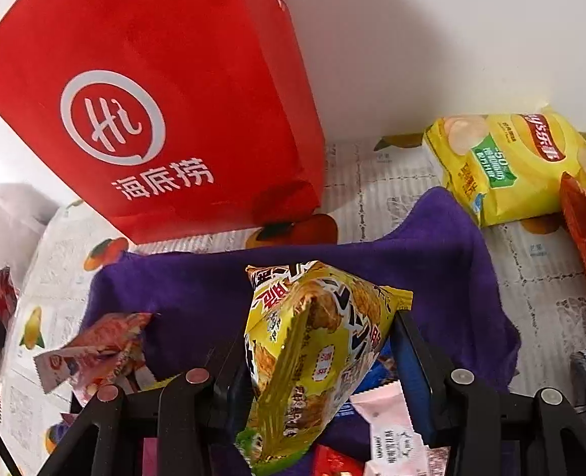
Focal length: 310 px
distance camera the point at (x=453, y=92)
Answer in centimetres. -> 25.7
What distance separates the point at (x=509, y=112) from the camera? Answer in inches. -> 10.2
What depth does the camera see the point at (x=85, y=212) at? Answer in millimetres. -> 401
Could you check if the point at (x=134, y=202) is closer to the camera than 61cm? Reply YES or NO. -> YES
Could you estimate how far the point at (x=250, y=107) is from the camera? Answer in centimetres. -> 16.8
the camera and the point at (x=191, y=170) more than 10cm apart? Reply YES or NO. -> YES
